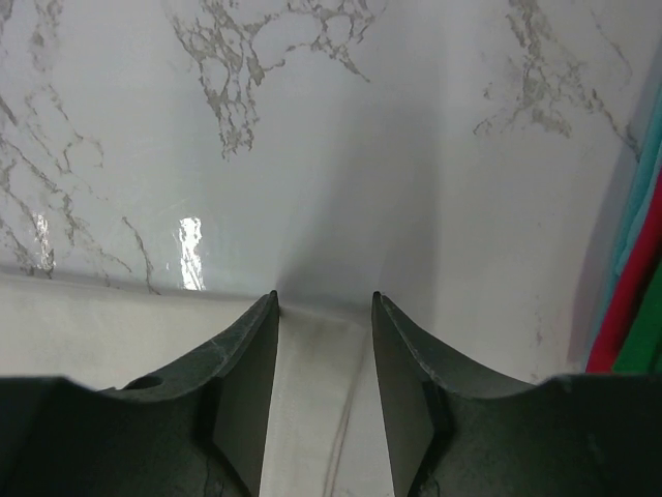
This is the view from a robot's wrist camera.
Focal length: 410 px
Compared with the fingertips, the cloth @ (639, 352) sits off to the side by 9.8 cm to the right.
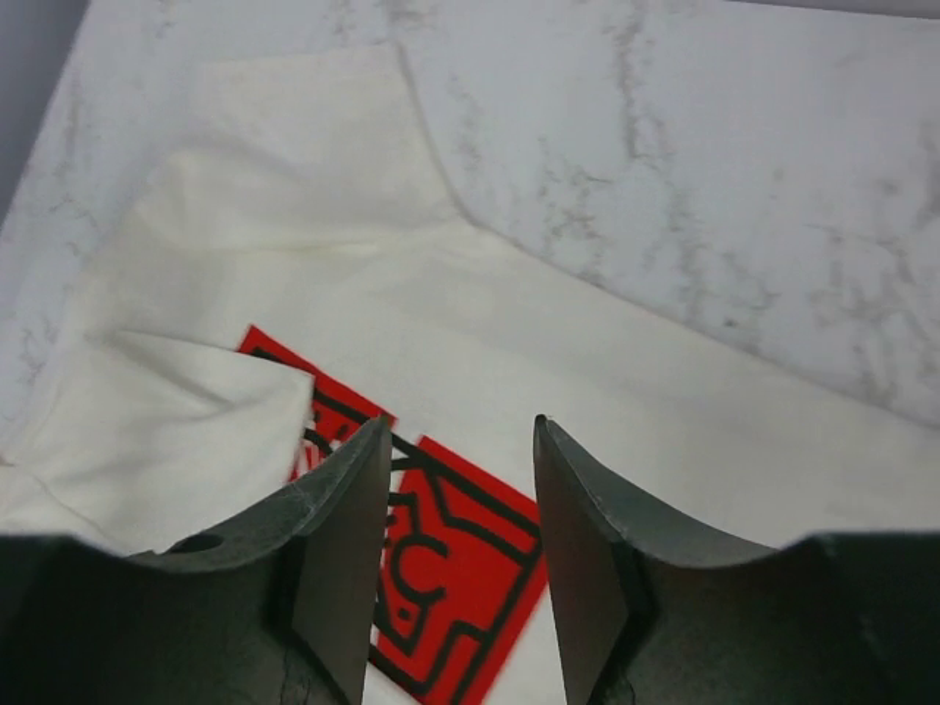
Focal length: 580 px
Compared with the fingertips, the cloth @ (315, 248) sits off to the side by 9.9 cm to the left.
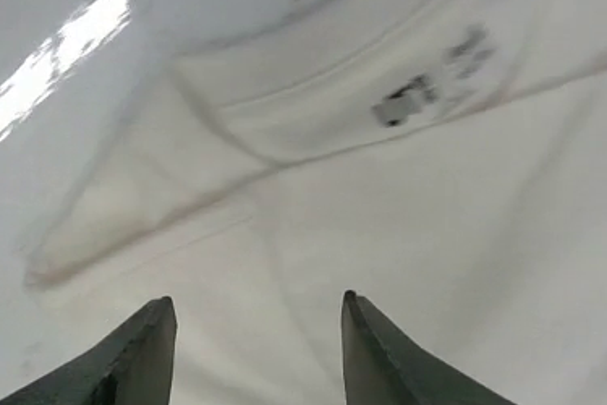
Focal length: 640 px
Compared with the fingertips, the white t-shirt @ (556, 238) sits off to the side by 12.1 cm to the right.
